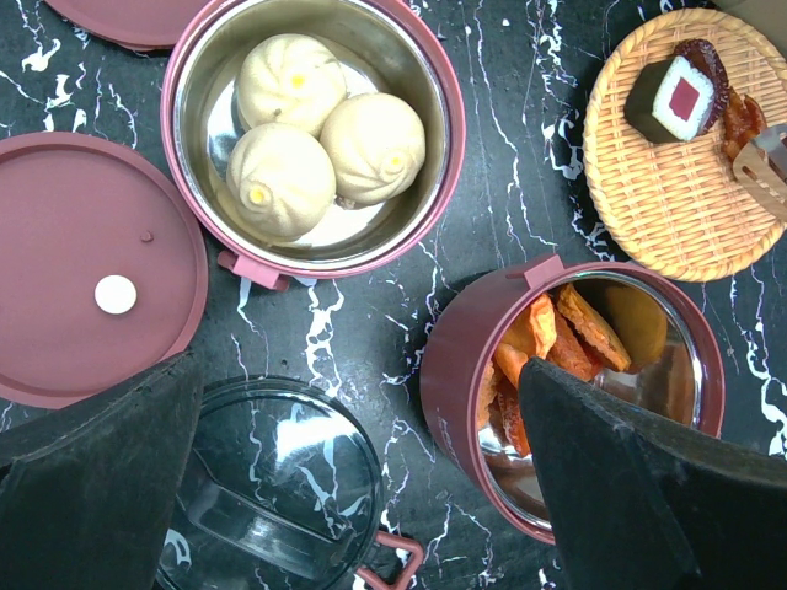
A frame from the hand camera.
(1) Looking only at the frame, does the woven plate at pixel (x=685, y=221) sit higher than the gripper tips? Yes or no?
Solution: yes
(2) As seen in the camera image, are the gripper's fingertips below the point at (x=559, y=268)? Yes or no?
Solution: yes
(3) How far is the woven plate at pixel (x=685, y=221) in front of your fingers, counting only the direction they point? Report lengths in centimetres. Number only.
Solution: 19.2
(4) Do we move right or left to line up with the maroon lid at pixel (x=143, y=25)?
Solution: left
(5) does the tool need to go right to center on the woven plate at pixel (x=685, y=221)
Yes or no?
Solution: yes
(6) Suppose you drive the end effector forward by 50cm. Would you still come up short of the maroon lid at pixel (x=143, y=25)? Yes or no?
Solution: no
